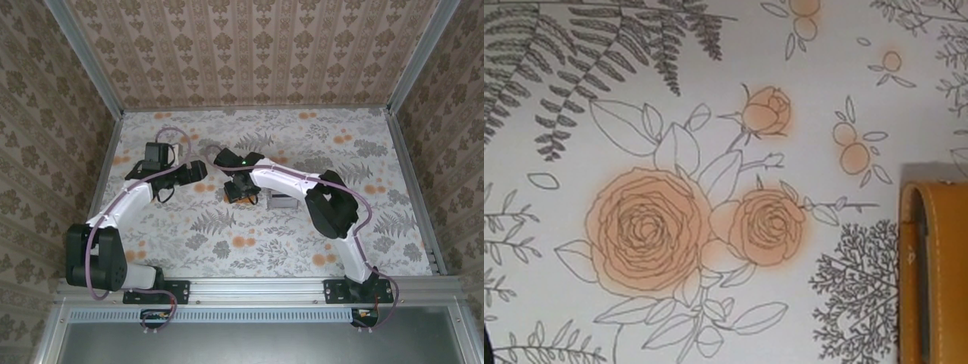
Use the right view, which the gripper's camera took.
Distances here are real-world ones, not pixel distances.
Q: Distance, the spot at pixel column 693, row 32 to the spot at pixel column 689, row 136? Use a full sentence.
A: The vector from the spot at pixel column 693, row 32 to the spot at pixel column 689, row 136 has a length of 3.6 centimetres.
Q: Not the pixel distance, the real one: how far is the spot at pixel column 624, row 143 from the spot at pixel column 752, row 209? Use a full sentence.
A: The real-world distance between the spot at pixel column 624, row 143 and the spot at pixel column 752, row 209 is approximately 4.9 centimetres.
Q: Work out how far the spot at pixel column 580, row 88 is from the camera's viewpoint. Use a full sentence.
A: The estimated depth of the spot at pixel column 580, row 88 from the camera is 19.7 centimetres.
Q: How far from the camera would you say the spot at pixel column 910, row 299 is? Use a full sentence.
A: The photo places the spot at pixel column 910, row 299 at a depth of 23.1 centimetres.
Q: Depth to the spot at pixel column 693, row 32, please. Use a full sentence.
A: The spot at pixel column 693, row 32 is at a depth of 20.9 centimetres.
